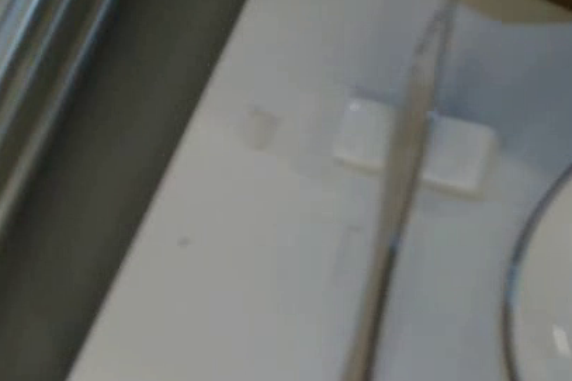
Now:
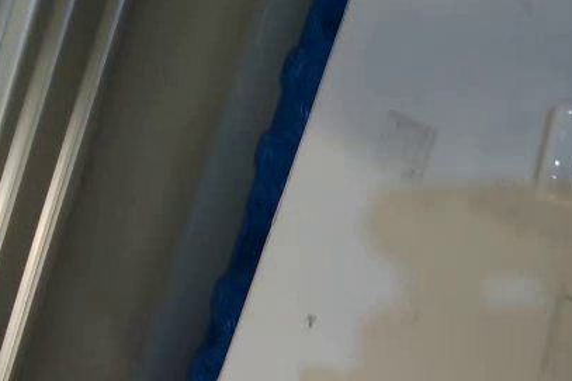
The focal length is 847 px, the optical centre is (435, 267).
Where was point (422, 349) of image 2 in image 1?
[253, 261]
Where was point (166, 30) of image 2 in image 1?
[122, 73]
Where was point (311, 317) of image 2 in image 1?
[186, 239]
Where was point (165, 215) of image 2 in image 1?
[103, 230]
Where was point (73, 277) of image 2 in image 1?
[20, 265]
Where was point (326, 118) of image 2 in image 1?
[209, 107]
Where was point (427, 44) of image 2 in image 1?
[280, 63]
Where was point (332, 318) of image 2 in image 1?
[196, 240]
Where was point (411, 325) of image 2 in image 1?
[248, 245]
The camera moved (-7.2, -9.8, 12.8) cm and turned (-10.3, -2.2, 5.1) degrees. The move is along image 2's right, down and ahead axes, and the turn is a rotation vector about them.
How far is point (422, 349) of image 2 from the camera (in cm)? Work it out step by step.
Same point in image 1: (253, 261)
Lens distortion: small
Corrected for the turn = (253, 261) rotated by (10.3, 2.2, -5.1) degrees = (278, 123)
Parallax in y = 123 - 349 = -226 px
Pixels from centre = 123 - 267 = -144 px
Depth = (focal length * move down - pixels from centre * move ahead) / parallax = (847 * (-9.8) - (-144) * 12.8) / (-226) = (-8300.6 - (-1843.2)) / (-226) = -6457.4 / (-226) = 28.6 cm
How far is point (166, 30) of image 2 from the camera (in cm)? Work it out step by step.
Same point in image 1: (122, 73)
Lens distortion: small
Corrected for the turn = (122, 73) rotated by (10.3, 2.2, -5.1) degrees = (118, -62)
Parallax in y = -62 - 30 = -92 px
Pixels from centre = -62 - 267 = -329 px
Depth = (focal length * move down - pixels from centre * move ahead) / parallax = (847 * (-9.8) - (-329) * 12.8) / (-92) = (-8300.6 - (-4211.2)) / (-92) = -4089.4 / (-92) = 44.5 cm
